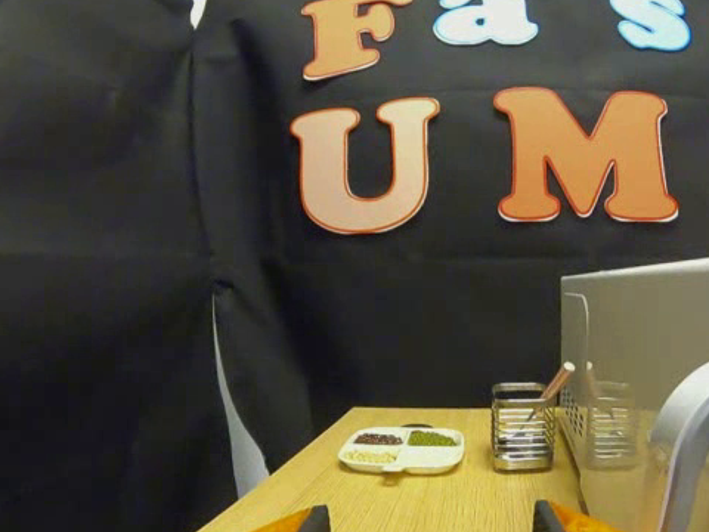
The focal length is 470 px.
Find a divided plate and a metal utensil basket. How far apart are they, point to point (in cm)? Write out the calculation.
Divided plate: at (402, 449), depth ≈ 60.4 cm
Metal utensil basket: at (522, 426), depth ≈ 56.7 cm
Gap in the image plane ≈ 15.9 cm
Depth gap = 60.4 − 56.7 = 3.7 cm
Total distance = √(gap in the image plane² + depth gap²) = √(15.9² + 3.7²) = 16.3 cm
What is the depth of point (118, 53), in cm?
69.4
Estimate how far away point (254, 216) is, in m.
1.009
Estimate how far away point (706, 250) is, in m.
0.791
